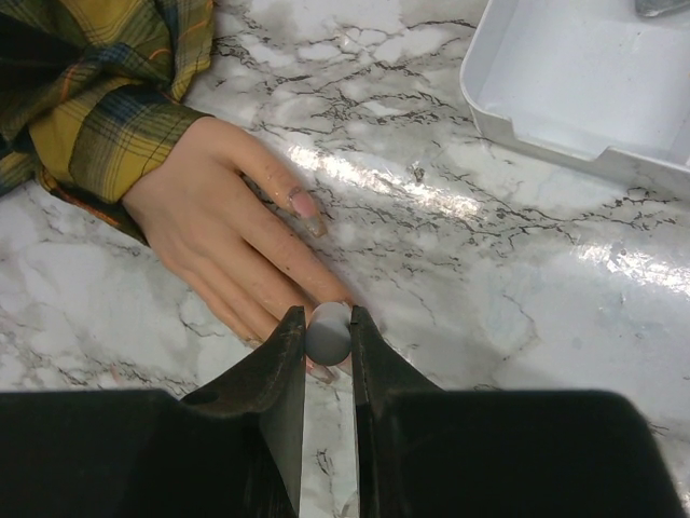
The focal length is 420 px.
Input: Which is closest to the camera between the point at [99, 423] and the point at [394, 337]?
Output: point at [99, 423]
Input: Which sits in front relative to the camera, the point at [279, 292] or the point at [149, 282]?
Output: point at [279, 292]
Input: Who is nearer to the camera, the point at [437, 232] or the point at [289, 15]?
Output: point at [437, 232]
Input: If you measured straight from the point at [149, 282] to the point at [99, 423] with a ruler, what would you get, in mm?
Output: 253
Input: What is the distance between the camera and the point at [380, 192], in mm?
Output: 206
